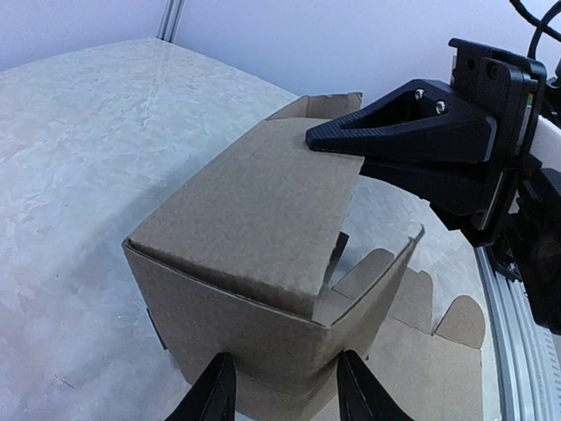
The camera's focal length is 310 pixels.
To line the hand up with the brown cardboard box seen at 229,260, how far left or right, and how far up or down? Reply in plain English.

0.015 metres to the left and 0.040 metres up, roughly.

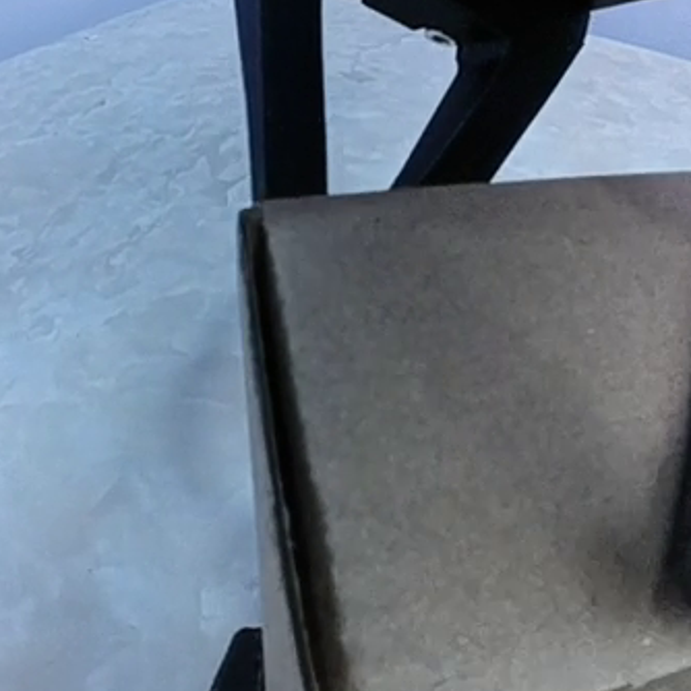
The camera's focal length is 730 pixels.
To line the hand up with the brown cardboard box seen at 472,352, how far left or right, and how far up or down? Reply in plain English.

0.017 metres to the right and 0.052 metres up, roughly.

